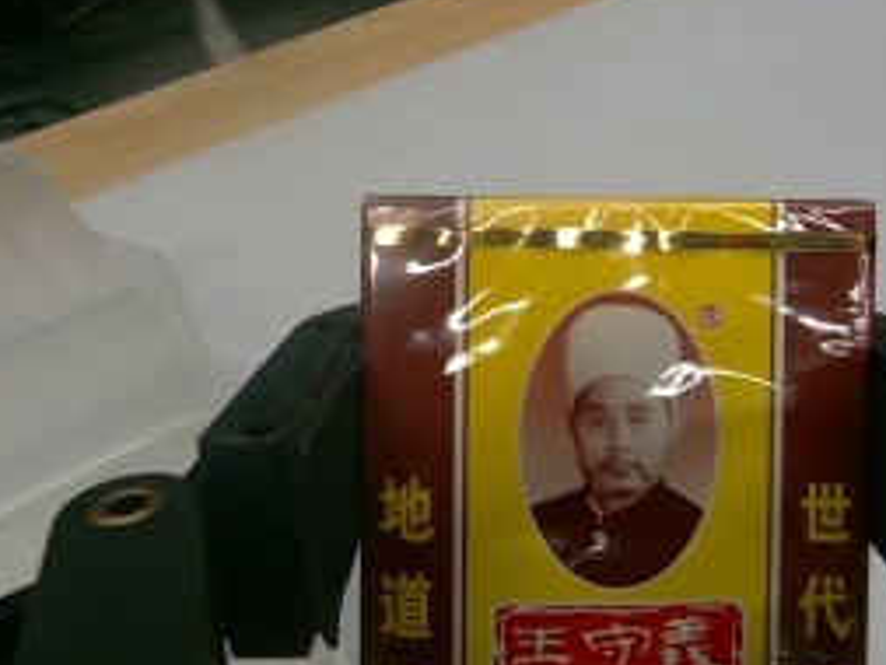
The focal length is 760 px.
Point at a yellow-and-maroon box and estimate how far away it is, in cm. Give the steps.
Location: (618, 341)
Edges: (365, 465), (863, 465)
Apparent size = 863 − 365 = 498 px
True size ≈ 5.5 cm
Distance = focal length × true size / apparent size = 760 × 5.5 / 498 = 8.4 cm
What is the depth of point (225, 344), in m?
0.27
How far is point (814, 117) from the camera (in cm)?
32.8
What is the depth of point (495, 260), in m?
0.09
